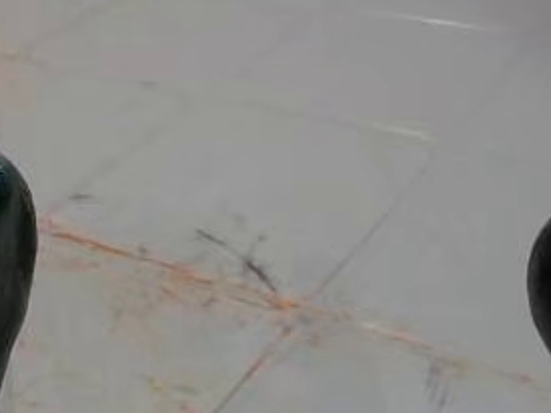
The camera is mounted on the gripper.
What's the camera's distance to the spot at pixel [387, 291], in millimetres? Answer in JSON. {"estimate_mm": 274}
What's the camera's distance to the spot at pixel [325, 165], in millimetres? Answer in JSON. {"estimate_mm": 332}
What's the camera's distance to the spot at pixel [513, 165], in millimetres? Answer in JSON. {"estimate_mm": 330}
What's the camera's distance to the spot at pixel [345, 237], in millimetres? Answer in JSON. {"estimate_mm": 296}
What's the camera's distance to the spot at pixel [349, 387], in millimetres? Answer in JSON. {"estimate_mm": 244}
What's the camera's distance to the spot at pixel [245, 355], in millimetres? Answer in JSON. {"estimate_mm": 253}
